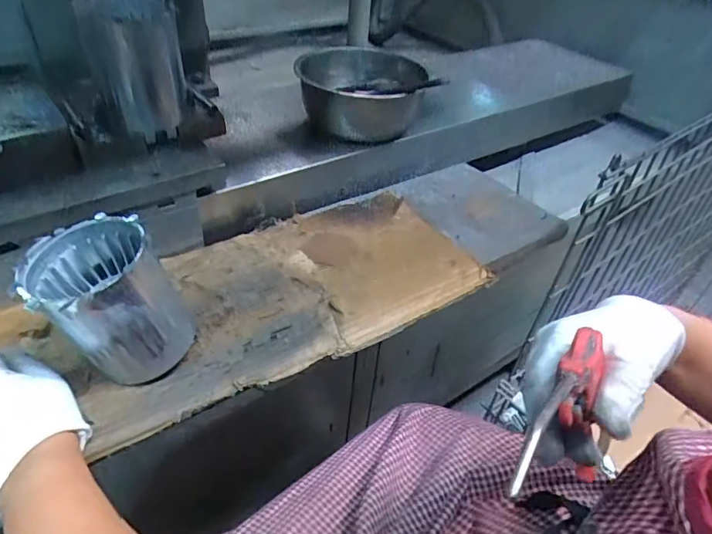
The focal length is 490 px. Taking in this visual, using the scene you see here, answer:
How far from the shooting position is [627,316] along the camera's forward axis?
32.9 centimetres

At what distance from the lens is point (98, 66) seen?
19.16 inches

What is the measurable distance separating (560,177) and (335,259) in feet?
1.652

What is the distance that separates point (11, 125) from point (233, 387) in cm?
33.0

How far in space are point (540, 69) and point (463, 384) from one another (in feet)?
2.328

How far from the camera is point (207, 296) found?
19.67 inches

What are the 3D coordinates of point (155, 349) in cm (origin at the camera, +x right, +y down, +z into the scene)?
(-16.5, 6.8, 40.0)

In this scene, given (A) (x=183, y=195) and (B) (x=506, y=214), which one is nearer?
(A) (x=183, y=195)

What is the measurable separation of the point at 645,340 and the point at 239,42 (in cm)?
119.4

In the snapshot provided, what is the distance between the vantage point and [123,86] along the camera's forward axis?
490mm

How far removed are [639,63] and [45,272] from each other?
1003mm

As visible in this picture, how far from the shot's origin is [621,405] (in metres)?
0.264

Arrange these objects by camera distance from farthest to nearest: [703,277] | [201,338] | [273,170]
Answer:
[703,277] → [273,170] → [201,338]

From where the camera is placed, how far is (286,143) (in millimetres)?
669

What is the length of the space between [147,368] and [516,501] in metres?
0.356

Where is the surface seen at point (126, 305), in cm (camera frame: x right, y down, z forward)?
(-16.9, 2.9, 35.8)

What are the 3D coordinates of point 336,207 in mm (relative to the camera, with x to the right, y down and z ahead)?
(-26, -77, 635)

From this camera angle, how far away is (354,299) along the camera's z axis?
50.7cm

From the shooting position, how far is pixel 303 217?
0.615 metres

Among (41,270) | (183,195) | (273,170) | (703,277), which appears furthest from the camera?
(703,277)

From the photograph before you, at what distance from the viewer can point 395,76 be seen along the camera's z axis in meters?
0.690

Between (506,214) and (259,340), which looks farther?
(506,214)
